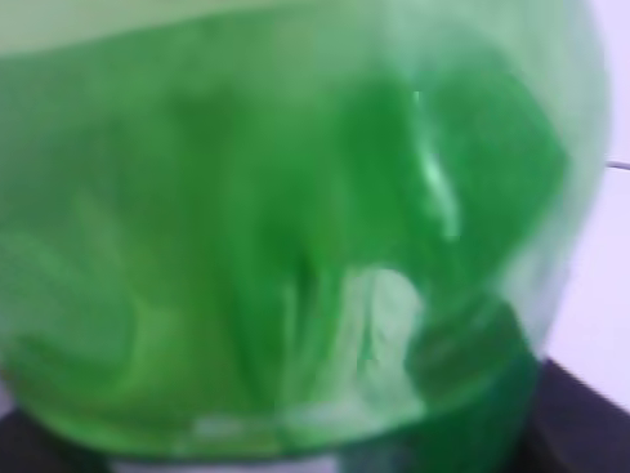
distance camera the surface at column 531, row 406
In cm, please. Number only.
Answer:
8
Say the depth of the surface at column 545, row 424. In cm, please. Number only.
Answer:
7
What depth does the camera see the surface at column 48, row 459 at in cm? Number only.
Answer:
7
How far away from the viewer does the surface at column 591, row 404 sit in cm? Number only.
Answer:
8
Measure how far the surface at column 48, row 459 and the surface at column 591, row 404 are from each other. In cm, please. Number only.
Answer:
6
